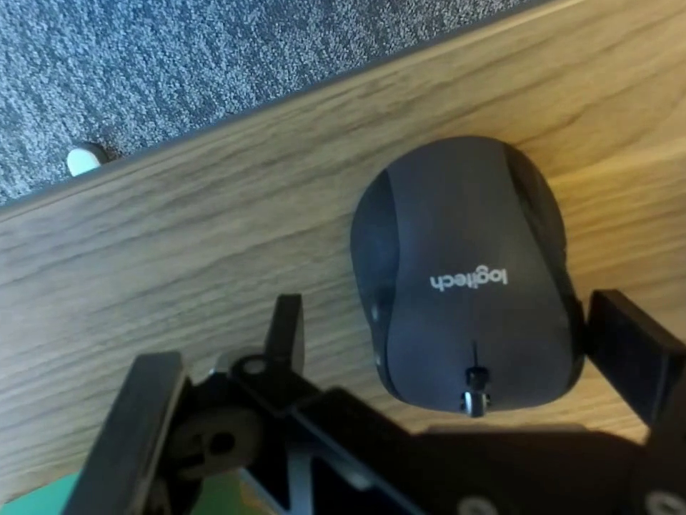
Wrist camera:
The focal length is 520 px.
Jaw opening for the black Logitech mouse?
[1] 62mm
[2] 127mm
[1] 62mm
